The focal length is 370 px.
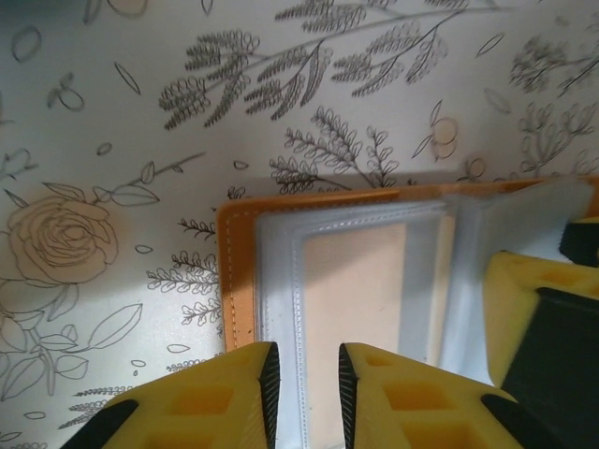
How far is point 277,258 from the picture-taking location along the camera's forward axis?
115 millimetres

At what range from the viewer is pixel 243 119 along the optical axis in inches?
4.04

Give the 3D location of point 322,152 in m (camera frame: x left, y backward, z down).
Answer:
(-0.006, -0.112, -0.022)

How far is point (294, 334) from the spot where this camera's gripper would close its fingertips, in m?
0.032

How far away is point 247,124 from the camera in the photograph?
0.104 m

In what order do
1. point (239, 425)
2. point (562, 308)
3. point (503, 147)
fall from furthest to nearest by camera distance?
point (503, 147) → point (562, 308) → point (239, 425)

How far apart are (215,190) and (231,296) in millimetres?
35

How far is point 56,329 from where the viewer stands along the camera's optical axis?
0.352 feet

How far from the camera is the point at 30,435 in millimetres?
116

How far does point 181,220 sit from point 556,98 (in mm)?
136

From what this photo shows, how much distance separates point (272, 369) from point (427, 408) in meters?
0.035

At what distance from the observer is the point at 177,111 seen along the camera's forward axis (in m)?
0.097

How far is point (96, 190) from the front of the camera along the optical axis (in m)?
0.098

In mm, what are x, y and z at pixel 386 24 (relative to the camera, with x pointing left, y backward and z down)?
(-24, -105, -58)

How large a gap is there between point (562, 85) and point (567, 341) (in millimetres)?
94

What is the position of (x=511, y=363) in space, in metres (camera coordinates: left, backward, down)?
(-0.057, -0.099, 0.038)

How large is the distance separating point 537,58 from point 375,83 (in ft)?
0.199

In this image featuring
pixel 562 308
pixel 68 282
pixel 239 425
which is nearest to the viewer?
pixel 239 425

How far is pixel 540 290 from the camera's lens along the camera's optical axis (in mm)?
91

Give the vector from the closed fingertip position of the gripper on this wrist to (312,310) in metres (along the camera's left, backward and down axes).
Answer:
(-0.001, -0.030, -0.005)

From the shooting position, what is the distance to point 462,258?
0.133 metres

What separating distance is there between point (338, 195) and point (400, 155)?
0.081 ft

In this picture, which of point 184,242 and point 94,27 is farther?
point 184,242

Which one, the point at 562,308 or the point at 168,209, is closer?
the point at 562,308

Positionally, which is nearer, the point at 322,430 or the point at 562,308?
the point at 562,308

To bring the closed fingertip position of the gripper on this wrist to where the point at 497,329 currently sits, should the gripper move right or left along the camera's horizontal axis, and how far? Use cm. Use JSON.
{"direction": "right", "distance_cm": 5.5}

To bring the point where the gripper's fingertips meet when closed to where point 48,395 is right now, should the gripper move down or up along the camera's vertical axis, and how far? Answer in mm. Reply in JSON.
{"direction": "down", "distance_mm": 19}
